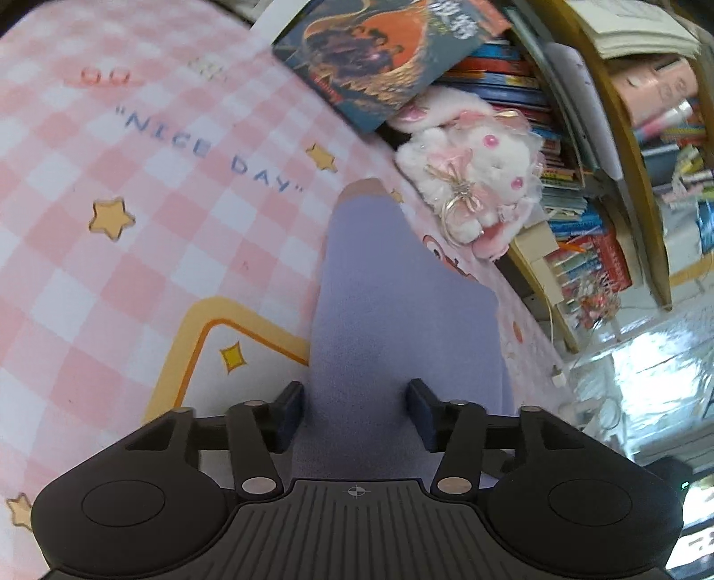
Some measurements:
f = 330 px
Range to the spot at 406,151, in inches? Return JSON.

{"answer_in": 14.5}

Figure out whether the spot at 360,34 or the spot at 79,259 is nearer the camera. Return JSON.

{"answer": "spot at 79,259"}

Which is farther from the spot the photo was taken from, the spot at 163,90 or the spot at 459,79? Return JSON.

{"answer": "spot at 459,79"}

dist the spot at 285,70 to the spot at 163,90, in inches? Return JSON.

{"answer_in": 7.1}

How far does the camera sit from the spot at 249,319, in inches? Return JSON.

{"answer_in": 6.7}

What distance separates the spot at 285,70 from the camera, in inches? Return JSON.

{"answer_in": 12.0}

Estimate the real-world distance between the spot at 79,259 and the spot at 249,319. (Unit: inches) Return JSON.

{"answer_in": 3.8}

